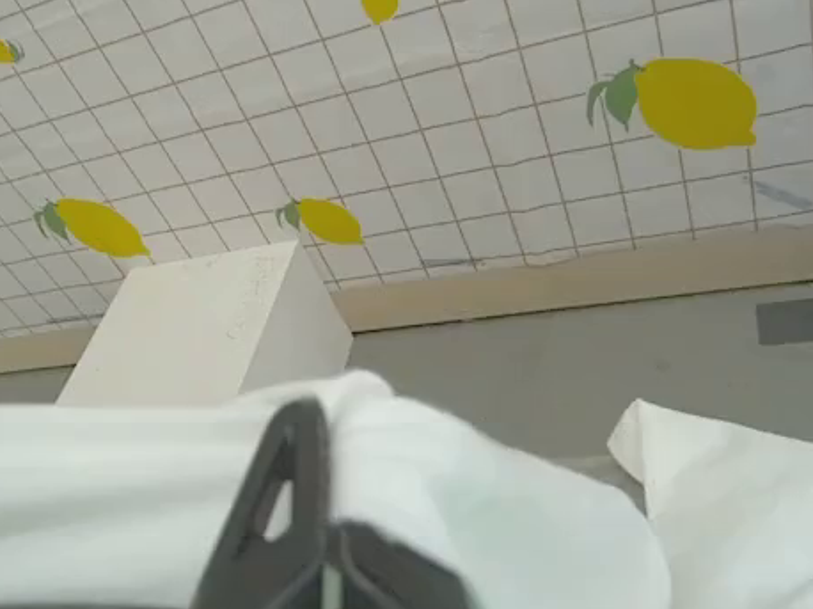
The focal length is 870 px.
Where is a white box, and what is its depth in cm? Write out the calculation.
Pixel: (213, 327)
Edges: (87, 348), (338, 309)
Apparent size = sqrt((338 - 87)**2 + (348 - 309)**2) = 254 px
Physical size ~ 26.3 cm
Depth = focal length * physical size / apparent size = 870 * 26.3 / 254 = 90.1 cm
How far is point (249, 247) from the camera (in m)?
0.905
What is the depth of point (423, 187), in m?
0.790
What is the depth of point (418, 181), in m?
0.788
